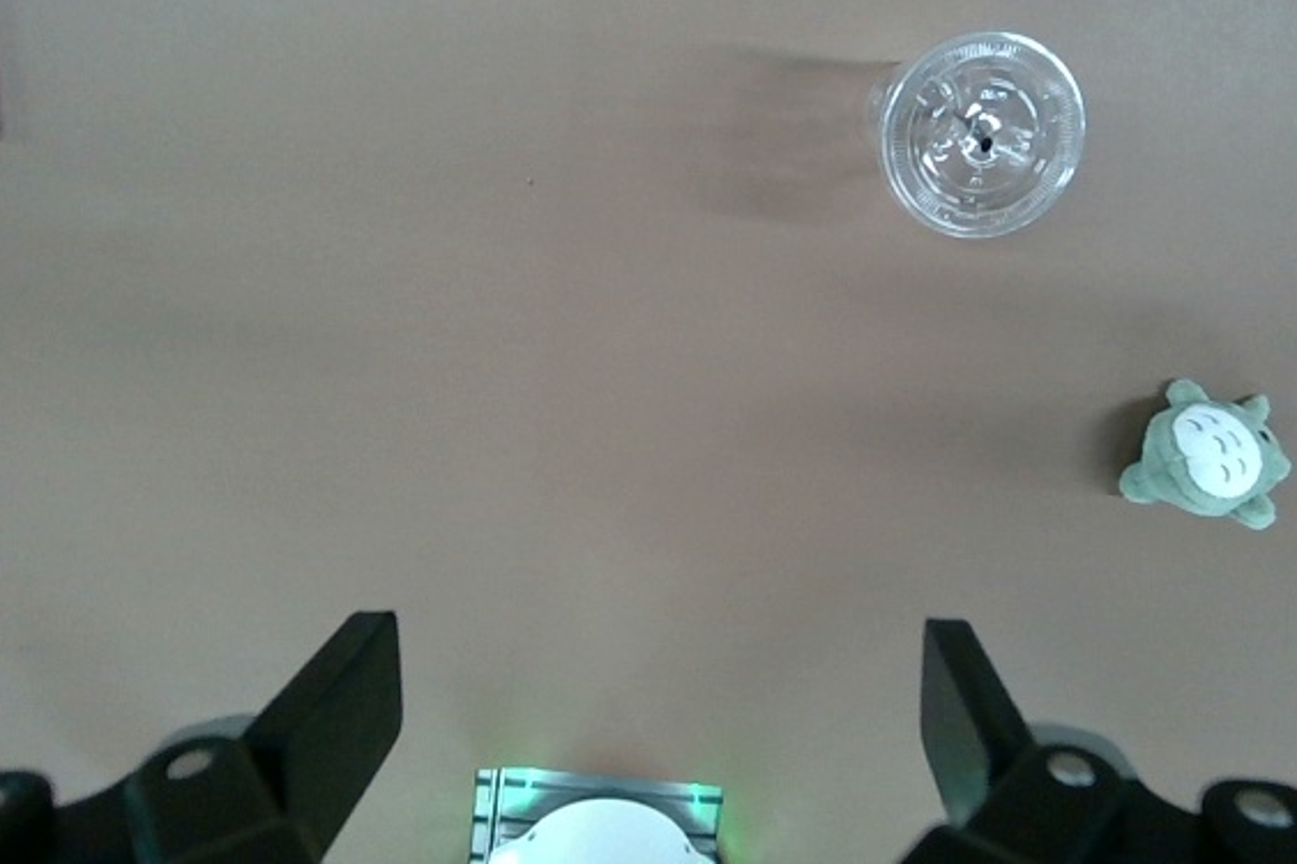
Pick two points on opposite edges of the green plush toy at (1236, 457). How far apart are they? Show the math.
True size ~ 10.0 cm
Edge pixels: (1146, 437), (1288, 469)
Apparent size = sqrt((1288 - 1146)**2 + (469 - 437)**2) = 146 px
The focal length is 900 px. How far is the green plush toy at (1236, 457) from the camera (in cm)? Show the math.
Distance from the camera = focal length * true size / apparent size = 900 * 10.0 / 146 = 61.6 cm
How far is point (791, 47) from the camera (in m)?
0.547
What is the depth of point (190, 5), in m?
0.523
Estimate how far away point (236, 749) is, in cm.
10.8
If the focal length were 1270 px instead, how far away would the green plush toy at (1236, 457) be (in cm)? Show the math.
Distance from the camera = focal length * true size / apparent size = 1270 * 10.0 / 146 = 87.0 cm
